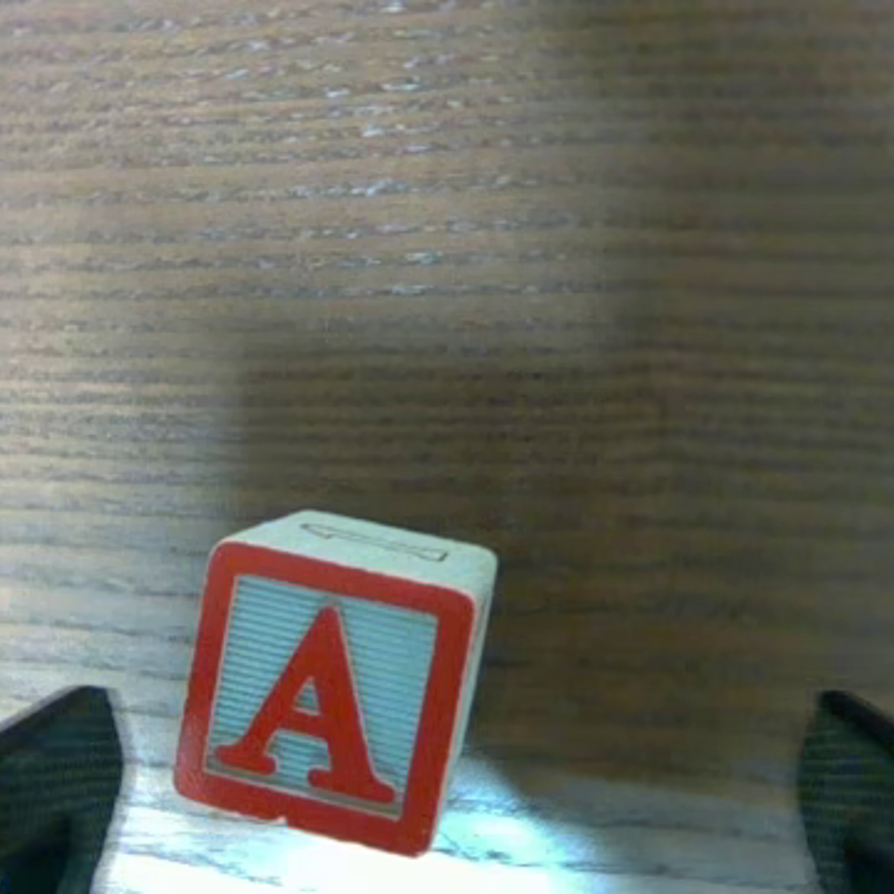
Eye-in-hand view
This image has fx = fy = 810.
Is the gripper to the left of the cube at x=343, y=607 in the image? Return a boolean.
false
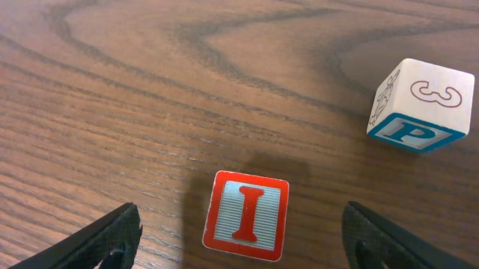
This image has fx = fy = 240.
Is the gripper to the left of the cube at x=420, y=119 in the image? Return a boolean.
true
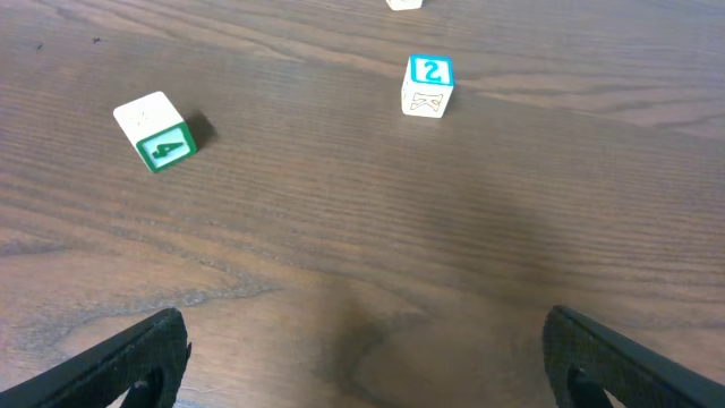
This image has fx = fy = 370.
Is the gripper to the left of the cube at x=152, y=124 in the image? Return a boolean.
false
